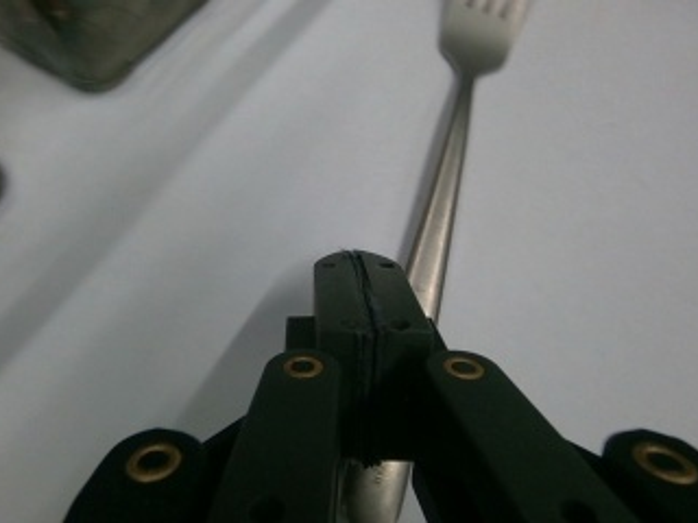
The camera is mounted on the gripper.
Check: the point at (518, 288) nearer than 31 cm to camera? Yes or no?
yes

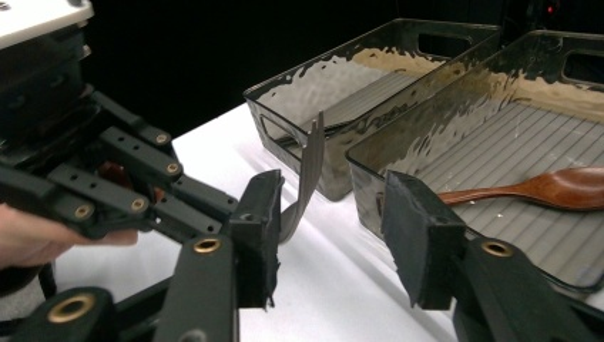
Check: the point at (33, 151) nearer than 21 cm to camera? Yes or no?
yes

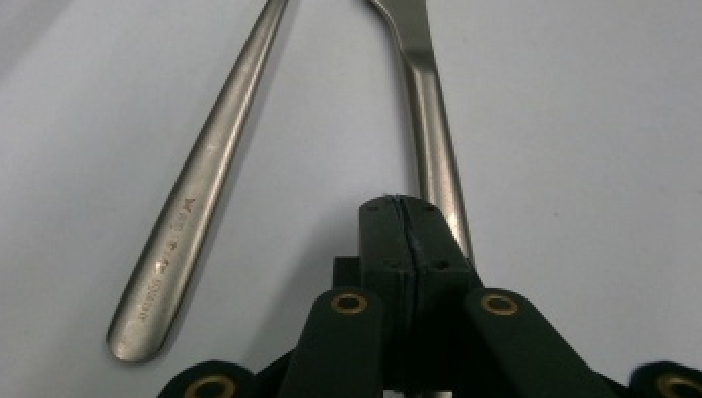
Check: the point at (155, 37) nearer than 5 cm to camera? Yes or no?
no

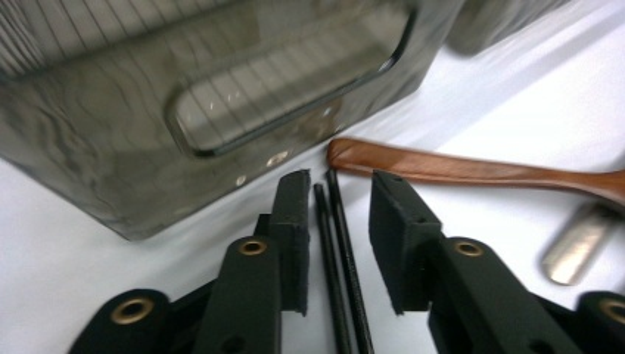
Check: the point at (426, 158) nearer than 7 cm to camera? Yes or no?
no

